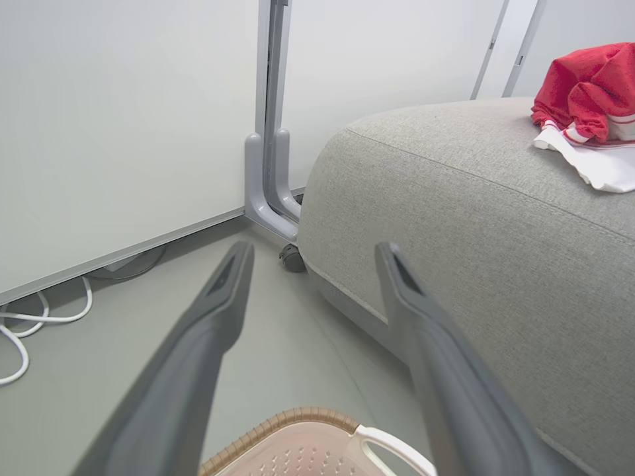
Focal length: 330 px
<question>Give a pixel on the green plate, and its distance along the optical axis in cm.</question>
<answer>I can't tell, because I don't see any green plate.</answer>
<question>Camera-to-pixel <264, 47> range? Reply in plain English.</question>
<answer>It's about 57.3 centimeters away.</answer>
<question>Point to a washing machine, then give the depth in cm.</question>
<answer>I can't see the washing machine here.</answer>
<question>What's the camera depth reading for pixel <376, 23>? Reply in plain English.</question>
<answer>It's roughly 74.1 centimeters from the lens.</answer>
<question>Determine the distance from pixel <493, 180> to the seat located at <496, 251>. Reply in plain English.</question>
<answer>roughly 7.1 centimeters</answer>
